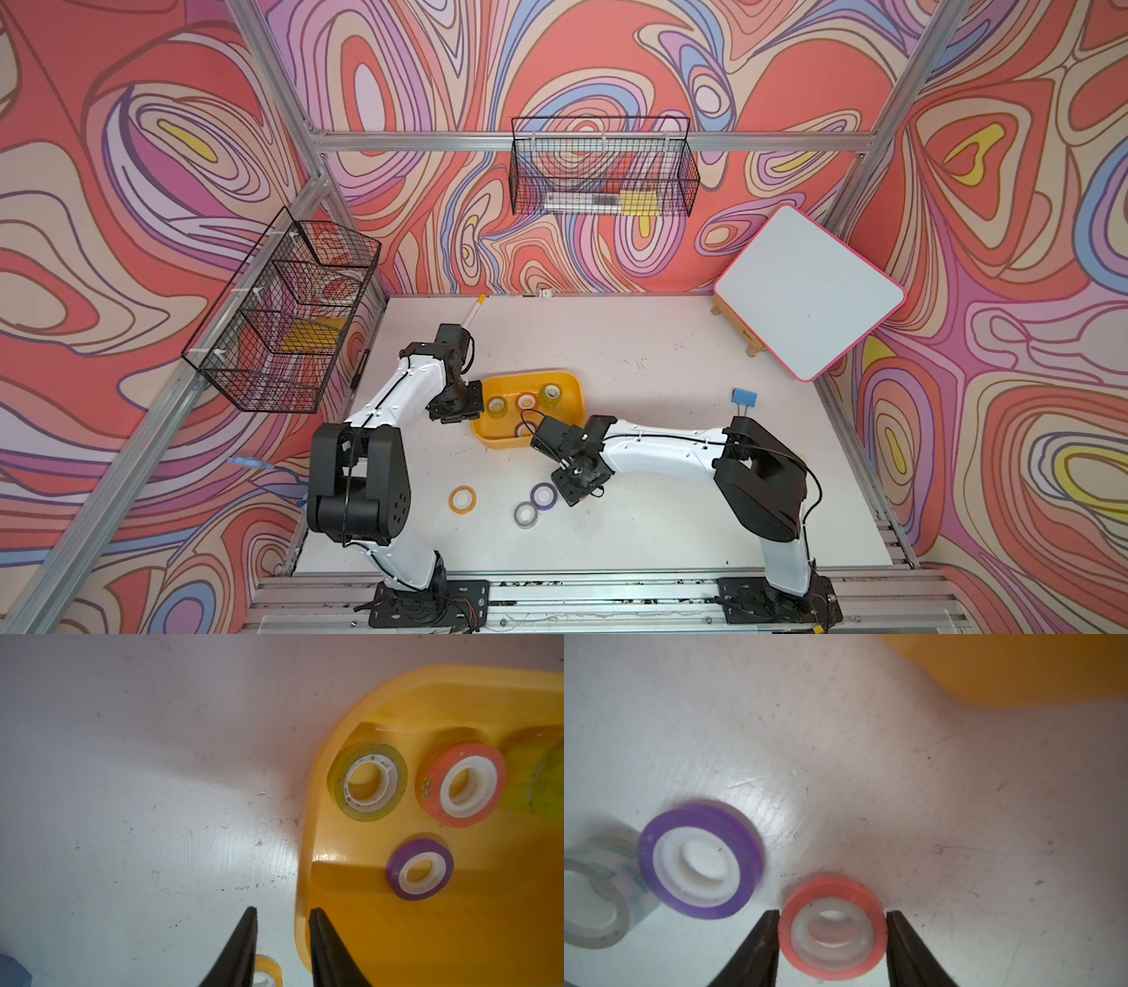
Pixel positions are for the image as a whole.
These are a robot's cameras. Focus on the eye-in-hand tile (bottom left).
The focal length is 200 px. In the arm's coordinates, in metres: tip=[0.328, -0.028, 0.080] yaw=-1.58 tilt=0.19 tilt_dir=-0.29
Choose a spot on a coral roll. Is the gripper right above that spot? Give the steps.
Coral roll: pixel (431, 787)
Going straight down, the gripper lands at: (277, 848)
Offset right in the image ≈ 0.105 m
Offset up in the image ≈ 0.050 m
Image right, in the arm's axes = (cos(yaw), sin(yaw)) = (cos(-1.58), sin(-1.58)) = (-0.009, -1.000)
Image up, in the arm's axes = (-sin(yaw), cos(yaw)) = (1.000, -0.009)
Move = offset right · image right + offset up · image up = 0.105 · (-0.009, -1.000) + 0.050 · (1.000, -0.009) = (0.049, -0.105) m
New position = tip + move = (0.328, -0.028) + (0.049, -0.105) = (0.377, -0.133) m
Distance to move = √(0.049² + (-0.105)²) = 0.116 m
Lined up (within 0.02 m)? 0.116 ≥ 0.02, so no
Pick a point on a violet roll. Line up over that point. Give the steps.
Violet roll: pixel (392, 872)
Going straight down, the gripper lands at: (277, 848)
Offset right in the image ≈ 0.096 m
Offset up in the image ≈ -0.021 m
Image right, in the arm's axes = (cos(yaw), sin(yaw)) = (cos(-1.58), sin(-1.58)) = (-0.009, -1.000)
Image up, in the arm's axes = (-sin(yaw), cos(yaw)) = (1.000, -0.009)
Move = offset right · image right + offset up · image up = 0.096 · (-0.009, -1.000) + (-0.021) · (1.000, -0.009) = (-0.022, -0.096) m
New position = tip + move = (0.328, -0.028) + (-0.022, -0.096) = (0.306, -0.124) m
Distance to move = √((-0.022)² + (-0.096)²) = 0.098 m
Lined up to begin with (within 0.02 m)? 0.098 ≥ 0.02, so no
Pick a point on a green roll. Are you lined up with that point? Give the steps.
Green roll: pixel (336, 783)
Going straight down, the gripper lands at: (277, 848)
Offset right in the image ≈ 0.040 m
Offset up in the image ≈ 0.052 m
Image right, in the arm's axes = (cos(yaw), sin(yaw)) = (cos(-1.58), sin(-1.58)) = (-0.009, -1.000)
Image up, in the arm's axes = (-sin(yaw), cos(yaw)) = (1.000, -0.009)
Move = offset right · image right + offset up · image up = 0.040 · (-0.009, -1.000) + 0.052 · (1.000, -0.009) = (0.052, -0.040) m
New position = tip + move = (0.328, -0.028) + (0.052, -0.040) = (0.380, -0.068) m
Distance to move = √(0.052² + (-0.040)²) = 0.066 m
Lined up (within 0.02 m)? 0.066 ≥ 0.02, so no
